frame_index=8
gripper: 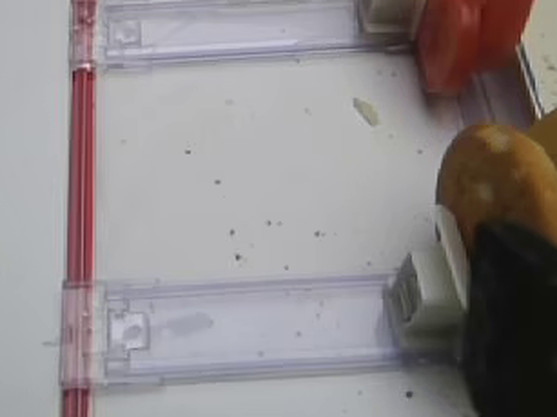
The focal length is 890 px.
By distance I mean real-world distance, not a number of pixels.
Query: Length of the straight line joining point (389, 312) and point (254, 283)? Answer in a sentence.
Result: Measured in 3D, the distance from point (389, 312) to point (254, 283) is 50 mm.
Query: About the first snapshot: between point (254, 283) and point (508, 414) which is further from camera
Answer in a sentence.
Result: Seen from the camera, of point (254, 283) and point (508, 414) the further one is point (254, 283).
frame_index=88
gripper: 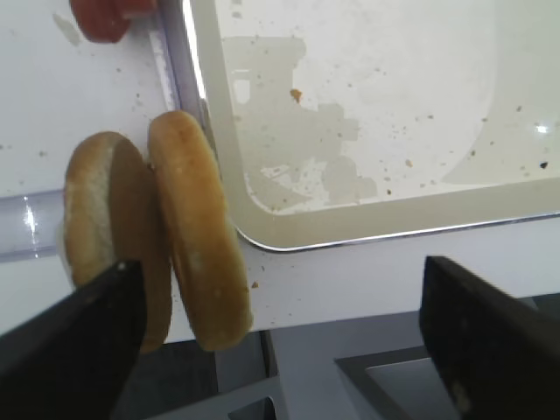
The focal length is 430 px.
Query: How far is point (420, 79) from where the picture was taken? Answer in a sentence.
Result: From where the picture was taken, point (420, 79) is about 207 mm away.
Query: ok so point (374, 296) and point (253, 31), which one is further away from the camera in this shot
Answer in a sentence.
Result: Looking at point (374, 296) and point (253, 31), the one further back is point (374, 296).
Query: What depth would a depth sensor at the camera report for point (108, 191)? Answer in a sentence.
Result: Point (108, 191) has a depth from the camera of 142 mm.
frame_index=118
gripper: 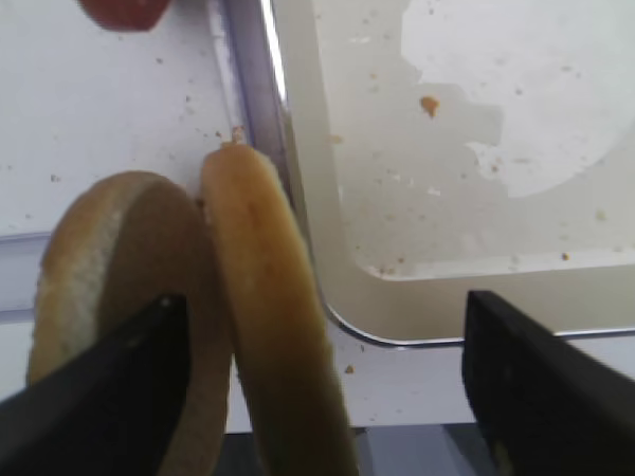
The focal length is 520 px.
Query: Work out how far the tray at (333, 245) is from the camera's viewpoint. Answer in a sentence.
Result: The tray at (333, 245) lies at roughly 178 mm from the camera.
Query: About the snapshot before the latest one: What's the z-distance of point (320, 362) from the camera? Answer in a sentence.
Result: The range from the camera to point (320, 362) is 474 mm.
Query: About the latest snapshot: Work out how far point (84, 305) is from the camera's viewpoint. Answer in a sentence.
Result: The camera depth at point (84, 305) is 102 mm.
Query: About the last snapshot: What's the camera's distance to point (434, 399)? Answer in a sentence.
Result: Point (434, 399) sits 210 mm from the camera.
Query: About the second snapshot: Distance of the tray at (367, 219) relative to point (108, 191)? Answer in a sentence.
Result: A string stretched from point (108, 191) to the tray at (367, 219) would measure 125 mm.
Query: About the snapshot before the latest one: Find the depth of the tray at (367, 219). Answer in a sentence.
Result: Along the camera's viewing axis, the tray at (367, 219) is 215 mm out.
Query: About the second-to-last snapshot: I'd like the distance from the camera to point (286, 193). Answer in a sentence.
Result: The camera depth at point (286, 193) is 222 mm.
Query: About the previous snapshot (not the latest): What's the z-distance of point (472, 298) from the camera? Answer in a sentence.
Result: Point (472, 298) is at a depth of 93 mm.
